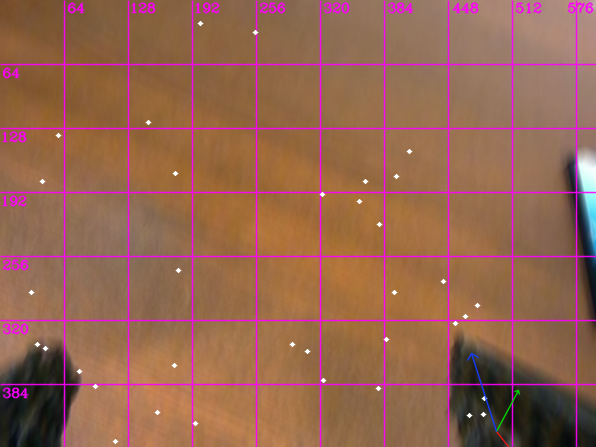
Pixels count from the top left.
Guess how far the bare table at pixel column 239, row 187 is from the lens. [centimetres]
Looks like 24.5 centimetres.
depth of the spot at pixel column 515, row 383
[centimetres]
Roughly 7.6 centimetres from the viewpoint.
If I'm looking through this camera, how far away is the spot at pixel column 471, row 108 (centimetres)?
34.1 centimetres or so.
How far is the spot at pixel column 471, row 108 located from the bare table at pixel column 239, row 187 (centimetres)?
Just about 21.5 centimetres.
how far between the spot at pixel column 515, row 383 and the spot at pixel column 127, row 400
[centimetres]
Best guess: 15.7 centimetres.
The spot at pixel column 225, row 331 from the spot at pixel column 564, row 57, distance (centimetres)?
43.5 centimetres
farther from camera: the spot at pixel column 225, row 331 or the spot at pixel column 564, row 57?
The spot at pixel column 564, row 57 is further away.
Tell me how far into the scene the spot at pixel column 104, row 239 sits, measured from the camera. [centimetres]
It's about 20.6 centimetres away.
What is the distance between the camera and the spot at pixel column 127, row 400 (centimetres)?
17.1 centimetres or so.
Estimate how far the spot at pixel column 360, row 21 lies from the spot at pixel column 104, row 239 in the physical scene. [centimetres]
Close to 30.0 centimetres.
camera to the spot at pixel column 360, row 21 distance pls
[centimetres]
About 37.2 centimetres from the camera.
